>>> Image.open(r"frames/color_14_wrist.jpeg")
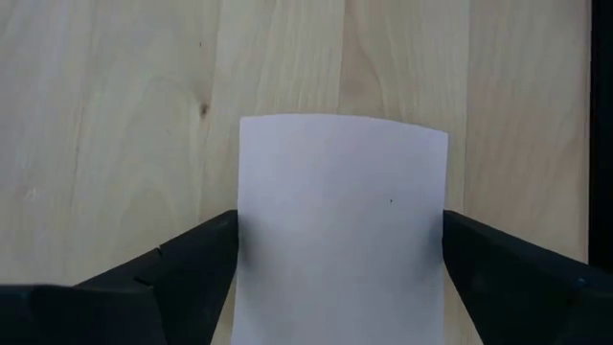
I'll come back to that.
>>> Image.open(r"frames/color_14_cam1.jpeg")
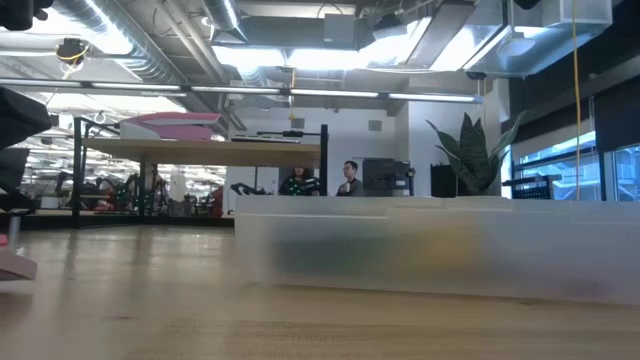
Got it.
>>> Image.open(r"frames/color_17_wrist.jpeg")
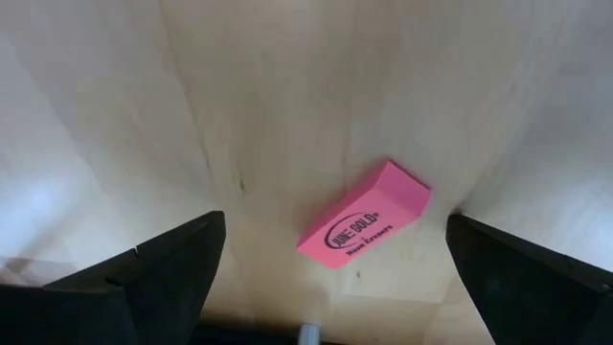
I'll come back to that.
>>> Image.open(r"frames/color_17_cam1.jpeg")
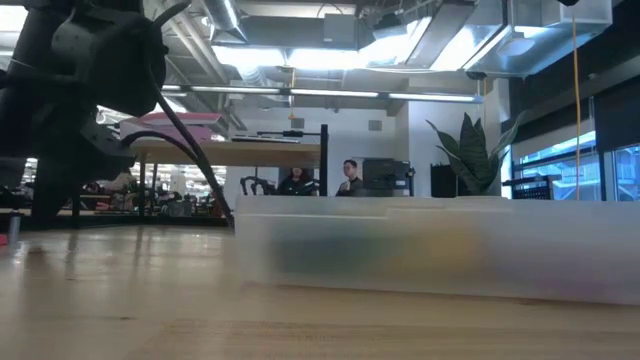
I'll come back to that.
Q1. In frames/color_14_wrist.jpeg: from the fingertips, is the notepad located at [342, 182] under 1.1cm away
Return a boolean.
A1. False

